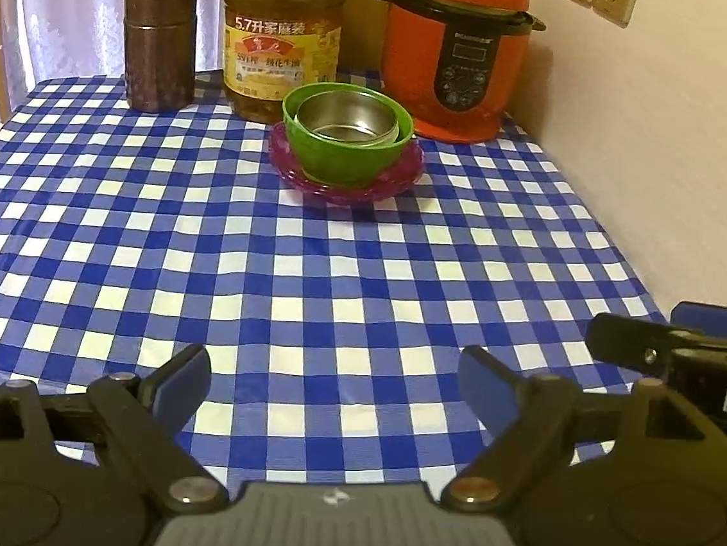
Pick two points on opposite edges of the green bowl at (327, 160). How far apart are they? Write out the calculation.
Real span ≈ 14.1 cm
Opposite edges: (287, 134), (412, 134)
Span in pixels = 412 − 287 = 125 px
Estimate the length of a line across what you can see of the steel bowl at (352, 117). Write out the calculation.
Real span ≈ 11.7 cm
Opposite edges: (300, 105), (398, 127)
Span in pixels = √((398 − 300)² + (127 − 105)²) = 100 px
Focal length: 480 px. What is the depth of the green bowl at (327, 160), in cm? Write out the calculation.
Distance from the camera = focal length × real span ÷ span in pixels = 480 × 14.1 ÷ 125 = 54.1 cm
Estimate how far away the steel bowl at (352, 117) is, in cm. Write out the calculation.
Distance from the camera = focal length × real span ÷ span in pixels = 480 × 11.7 ÷ 100 = 56.2 cm
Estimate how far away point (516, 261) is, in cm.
50.2
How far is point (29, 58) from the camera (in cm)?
143.2
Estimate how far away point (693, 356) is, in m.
0.10
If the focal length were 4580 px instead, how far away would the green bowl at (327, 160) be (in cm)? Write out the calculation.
Distance from the camera = focal length × real span ÷ span in pixels = 4580 × 14.1 ÷ 125 = 516.6 cm
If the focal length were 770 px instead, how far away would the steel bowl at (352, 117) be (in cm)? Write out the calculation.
Distance from the camera = focal length × real span ÷ span in pixels = 770 × 11.7 ÷ 100 = 90.1 cm
